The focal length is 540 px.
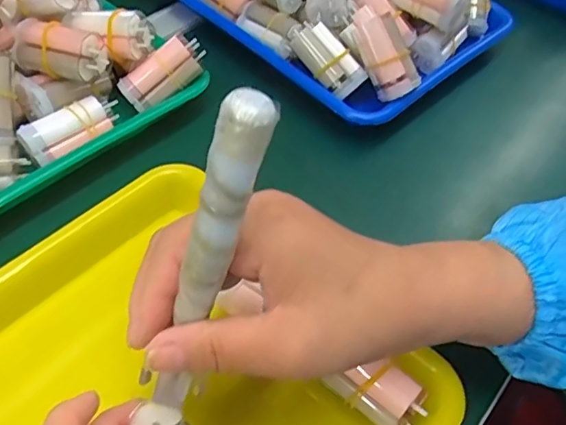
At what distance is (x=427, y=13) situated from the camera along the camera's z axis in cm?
48.9

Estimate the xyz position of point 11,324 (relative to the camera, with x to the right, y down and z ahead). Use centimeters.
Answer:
(-17.7, 7.3, 35.5)

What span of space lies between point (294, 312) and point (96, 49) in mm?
273

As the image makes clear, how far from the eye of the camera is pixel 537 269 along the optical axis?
259mm

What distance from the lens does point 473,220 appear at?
46.6cm

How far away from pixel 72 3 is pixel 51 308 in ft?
0.724

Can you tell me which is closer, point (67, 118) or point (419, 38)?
point (67, 118)

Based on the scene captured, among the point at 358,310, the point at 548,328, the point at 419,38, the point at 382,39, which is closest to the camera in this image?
the point at 358,310

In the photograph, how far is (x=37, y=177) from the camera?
0.390 metres

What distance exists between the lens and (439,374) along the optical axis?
1.013ft

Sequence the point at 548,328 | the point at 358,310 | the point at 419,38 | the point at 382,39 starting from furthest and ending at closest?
the point at 419,38
the point at 382,39
the point at 548,328
the point at 358,310

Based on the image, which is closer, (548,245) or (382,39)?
(548,245)

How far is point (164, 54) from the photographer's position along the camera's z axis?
0.419 meters

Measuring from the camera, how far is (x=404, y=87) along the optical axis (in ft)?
1.464

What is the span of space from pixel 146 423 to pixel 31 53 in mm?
293

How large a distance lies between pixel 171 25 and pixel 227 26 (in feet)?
0.255

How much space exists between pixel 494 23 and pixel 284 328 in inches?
18.69

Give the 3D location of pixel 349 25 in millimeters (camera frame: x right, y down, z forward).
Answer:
(58, -161, 470)

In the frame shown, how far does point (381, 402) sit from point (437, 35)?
34.6 cm

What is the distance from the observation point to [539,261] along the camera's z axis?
0.855ft

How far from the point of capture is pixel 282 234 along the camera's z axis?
207 mm

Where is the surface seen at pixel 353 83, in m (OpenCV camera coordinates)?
(0.059, -0.108, 0.457)

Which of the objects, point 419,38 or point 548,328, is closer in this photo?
point 548,328
